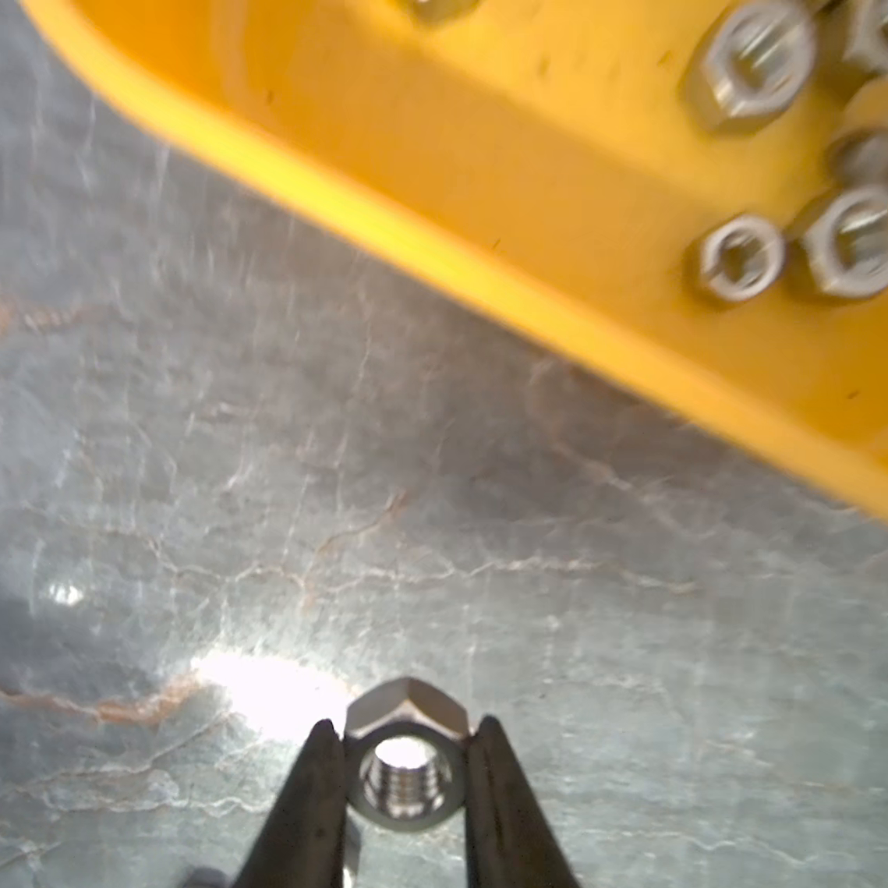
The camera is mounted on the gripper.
If you crop this photo from the bottom edge upward, is the hex nut at (x=880, y=37) the last of the two to be cut away, compared with the small silver hexagonal metal nut at (x=407, y=729)?
a. no
b. yes
Answer:
b
Would the hex nut at (x=880, y=37) have to move rightward in the picture to reach its centre?
a. yes
b. no
Answer:
b
If the arm must approach the small silver hexagonal metal nut at (x=407, y=729) from the side without crossing over the hex nut at (x=880, y=37) in the image, should it come from the right or left?
a. right
b. left
Answer:
b
